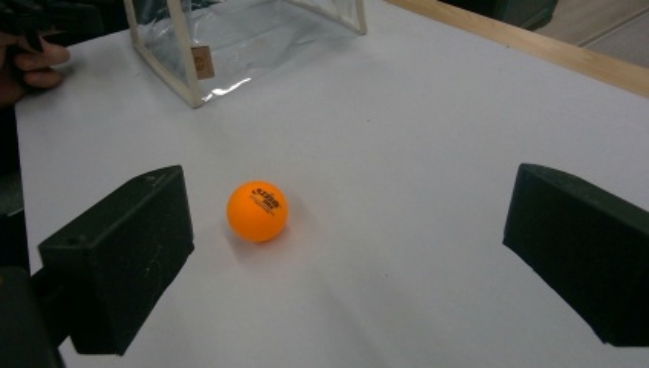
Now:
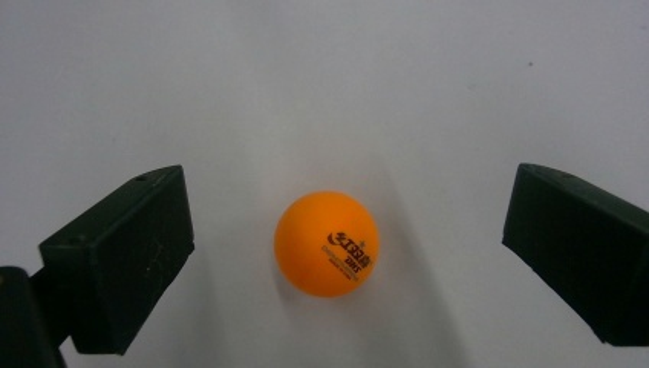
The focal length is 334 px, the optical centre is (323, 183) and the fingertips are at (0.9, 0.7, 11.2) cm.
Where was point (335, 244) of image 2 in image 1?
[257, 194]
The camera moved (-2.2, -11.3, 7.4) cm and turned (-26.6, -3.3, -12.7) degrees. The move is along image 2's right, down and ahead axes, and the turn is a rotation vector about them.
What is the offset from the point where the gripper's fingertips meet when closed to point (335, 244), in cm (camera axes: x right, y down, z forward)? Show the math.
Same point in image 1: (257, 194)
Lens distortion: small
With the camera's turn undone = (257, 194) rotated by (26.6, 3.3, 12.7) degrees = (289, 16)
Shift in y = 16 - 244 = -228 px
Pixels from centre = 16 - 183 = -167 px
Depth = (focal length * move down - pixels from centre * move ahead) / shift = (334 * (-11.3) - (-167) * 7.4) / (-228) = (-3774.2 - (-1235.8)) / (-228) = -2538.4 / (-228) = 11.1 cm
Right of the camera = (x - centre x) * depth / focal length = (335 - 323) * 11.1 / 334 = 0.4 cm
Down from the camera = (y - centre y) * depth / focal length = (244 - 183) * 11.1 / 334 = 2.0 cm
Offset = (right, down, depth) - fingertips = (0.4, 2.0, 11.1) - (0.9, 0.7, 11.2) = (-0.5, 1.3, -0.1) cm
Between the fingers? maybe
